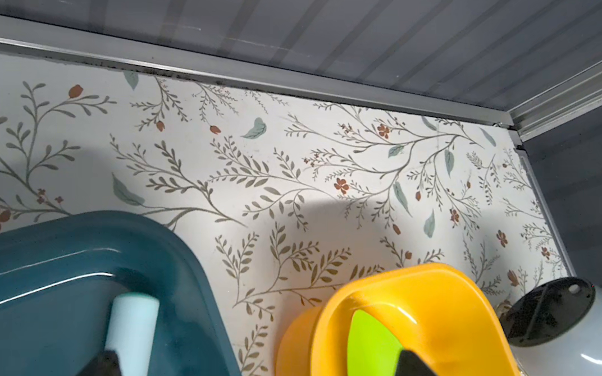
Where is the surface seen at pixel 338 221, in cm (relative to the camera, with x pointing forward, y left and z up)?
(33.1, -3.0, -2.5)

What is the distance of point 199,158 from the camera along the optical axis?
27.7 centimetres

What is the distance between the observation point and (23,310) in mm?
190

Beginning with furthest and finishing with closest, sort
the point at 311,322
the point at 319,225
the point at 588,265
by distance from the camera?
the point at 588,265
the point at 319,225
the point at 311,322

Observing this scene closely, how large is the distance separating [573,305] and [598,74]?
0.335 meters

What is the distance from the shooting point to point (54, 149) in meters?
0.223

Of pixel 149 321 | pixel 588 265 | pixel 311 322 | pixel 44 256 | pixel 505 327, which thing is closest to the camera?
pixel 44 256

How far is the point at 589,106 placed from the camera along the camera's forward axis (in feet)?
1.809

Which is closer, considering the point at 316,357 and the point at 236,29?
the point at 316,357

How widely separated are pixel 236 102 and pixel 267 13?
77mm

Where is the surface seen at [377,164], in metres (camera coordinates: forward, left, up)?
(0.381, -0.072, 0.023)

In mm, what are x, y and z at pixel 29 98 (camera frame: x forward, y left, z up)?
(223, 178, 55)

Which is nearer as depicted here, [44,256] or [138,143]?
[44,256]

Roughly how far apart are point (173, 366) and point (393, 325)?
0.176 meters

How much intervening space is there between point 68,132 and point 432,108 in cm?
41.4

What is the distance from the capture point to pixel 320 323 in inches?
8.49

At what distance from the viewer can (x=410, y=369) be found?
94mm

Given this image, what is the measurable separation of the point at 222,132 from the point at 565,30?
387mm

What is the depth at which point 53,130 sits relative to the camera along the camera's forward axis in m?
0.225

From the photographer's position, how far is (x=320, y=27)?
343mm

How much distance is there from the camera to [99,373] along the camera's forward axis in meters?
0.083

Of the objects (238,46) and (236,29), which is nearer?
(236,29)

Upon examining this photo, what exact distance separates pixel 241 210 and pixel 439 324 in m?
0.173
